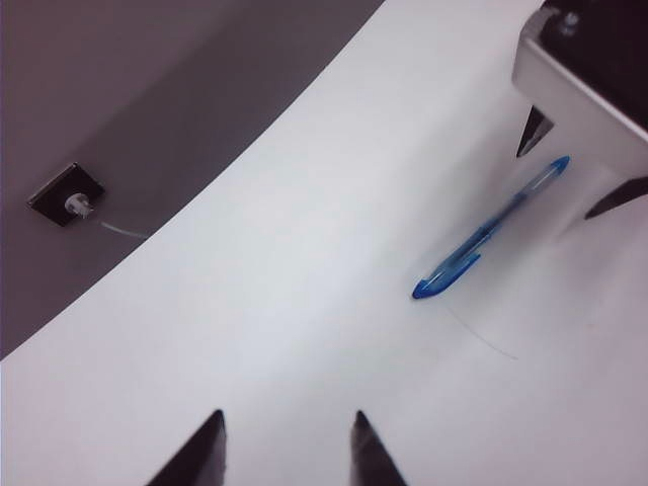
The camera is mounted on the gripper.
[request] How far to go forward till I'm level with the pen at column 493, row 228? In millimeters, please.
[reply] 220 millimeters
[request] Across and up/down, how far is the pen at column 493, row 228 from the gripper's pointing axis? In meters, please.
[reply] right by 0.118 meters / down by 0.065 meters
